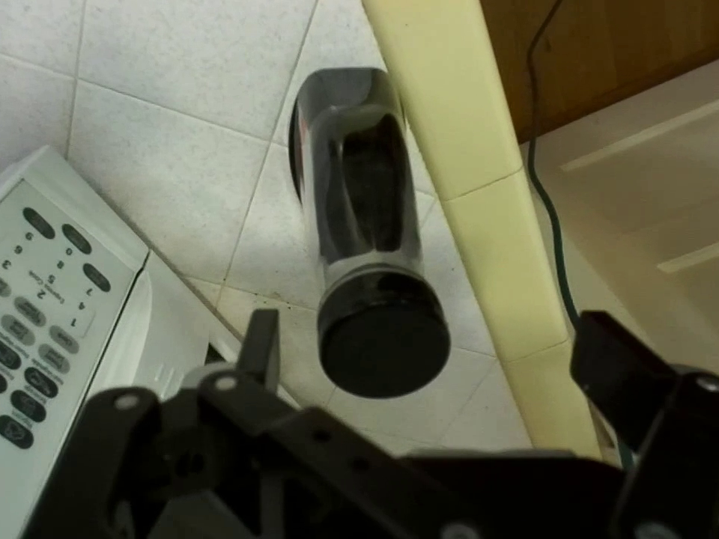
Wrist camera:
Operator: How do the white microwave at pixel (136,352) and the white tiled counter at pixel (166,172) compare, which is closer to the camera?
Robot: The white microwave
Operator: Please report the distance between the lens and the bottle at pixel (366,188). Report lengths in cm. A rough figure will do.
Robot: 20 cm
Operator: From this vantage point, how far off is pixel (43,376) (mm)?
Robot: 208 mm
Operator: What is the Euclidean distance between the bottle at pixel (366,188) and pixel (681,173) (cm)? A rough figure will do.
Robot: 100 cm
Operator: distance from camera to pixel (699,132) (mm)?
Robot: 1077 mm
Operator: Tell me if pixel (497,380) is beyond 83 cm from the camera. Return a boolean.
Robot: False
